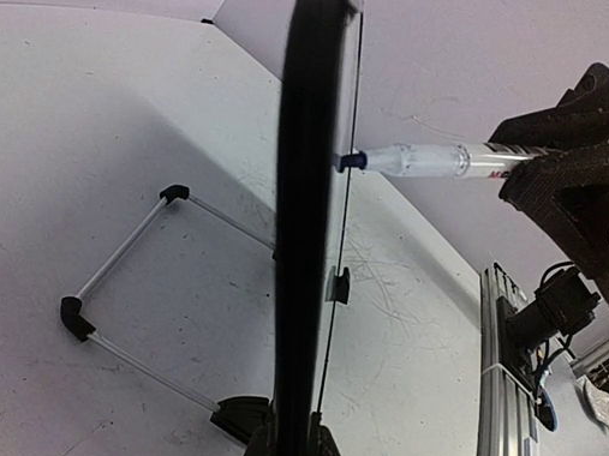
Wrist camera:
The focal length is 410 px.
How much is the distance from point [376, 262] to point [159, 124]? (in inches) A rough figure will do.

11 in

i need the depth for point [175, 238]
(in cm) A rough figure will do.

29 cm

